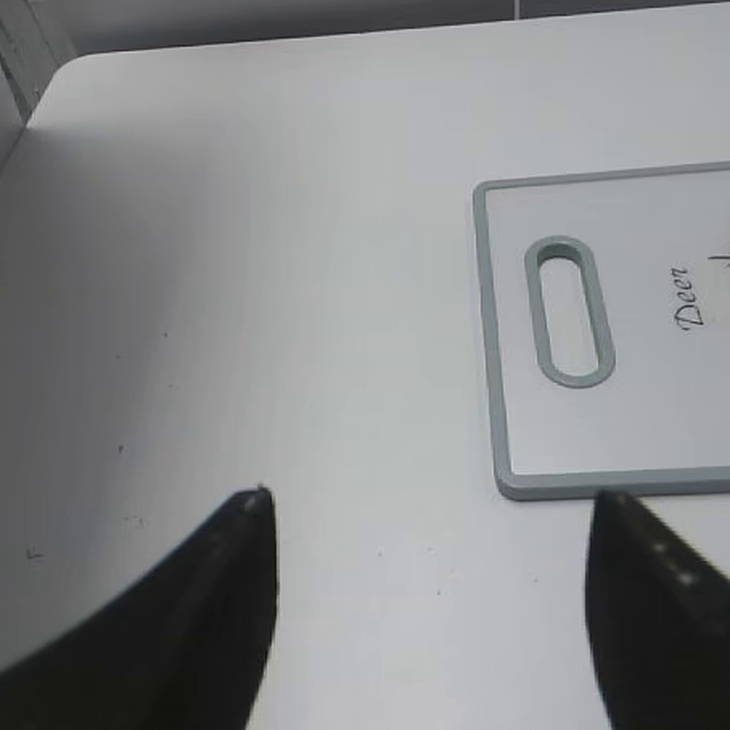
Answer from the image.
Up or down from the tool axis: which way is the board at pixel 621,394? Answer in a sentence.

To aim directly at the board at pixel 621,394, the end effector must shift, in its own frame, down.

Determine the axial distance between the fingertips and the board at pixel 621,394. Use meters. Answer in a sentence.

Depth-wise, along the approach, the board at pixel 621,394 lies in front of the fingers by 0.268 meters.

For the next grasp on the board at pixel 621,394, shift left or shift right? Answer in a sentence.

To line up with the board at pixel 621,394, the gripper must shift right.

